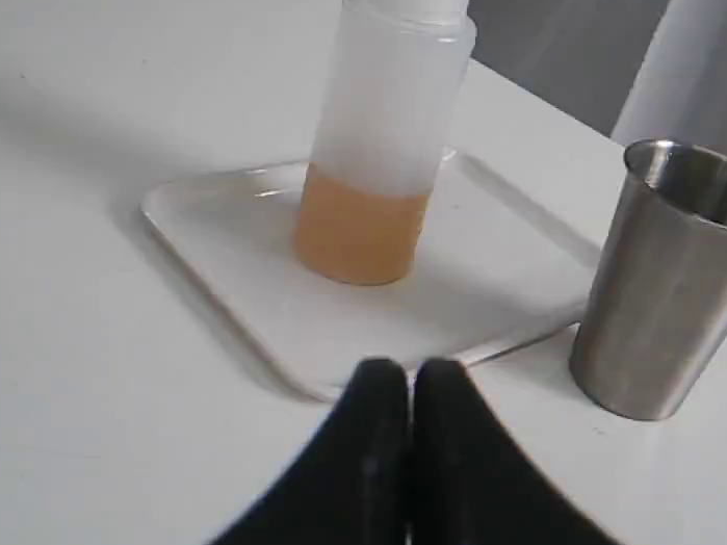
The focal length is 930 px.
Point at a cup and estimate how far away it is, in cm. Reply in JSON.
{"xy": [680, 279], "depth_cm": 43.6}
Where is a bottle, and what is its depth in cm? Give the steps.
Pixel: (385, 106)
Edges: (330, 62), (459, 89)
Apparent size = sqrt((459 - 330)^2 + (89 - 62)^2) = 132 px
Physical size: about 6.7 cm
Depth = focal length * physical size / apparent size = 930 * 6.7 / 132 = 47.2 cm
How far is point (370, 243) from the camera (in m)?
0.500
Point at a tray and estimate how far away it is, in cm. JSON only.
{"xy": [503, 275], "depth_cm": 57.8}
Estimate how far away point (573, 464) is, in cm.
44.0
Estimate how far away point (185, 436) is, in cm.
38.9
